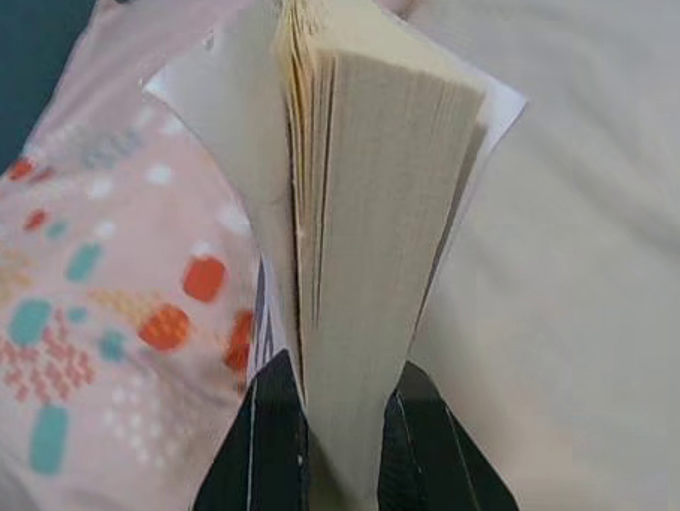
nearer the camera? point (404,208) or point (546,239)
(A) point (404,208) (B) point (546,239)
Answer:
A
What's the 3D distance point (556,183) to point (478,338)?
(A) 5.9 cm (B) 10.3 cm
Answer:
B
Camera-to-point (561,265) range?
(A) 31.8 cm (B) 66.9 cm (C) 21.9 cm (D) 46.1 cm
Answer:
A
What depth would a depth sensor at the camera report for point (556,183)?
(A) 35.3 cm (B) 17.4 cm
Answer:
A
How far is point (404,208) from point (337,507)?
(A) 4.6 cm (B) 3.2 cm (C) 2.2 cm (D) 1.5 cm
Answer:
A
In terms of distance from the camera, does point (337,507) exceed point (478,338)?
(A) Yes (B) No
Answer:
B
Tell me how far into the scene point (144,324) sits, measured from the camera.
(A) 35.2 cm (B) 23.8 cm (C) 16.1 cm (D) 52.1 cm
Answer:
A
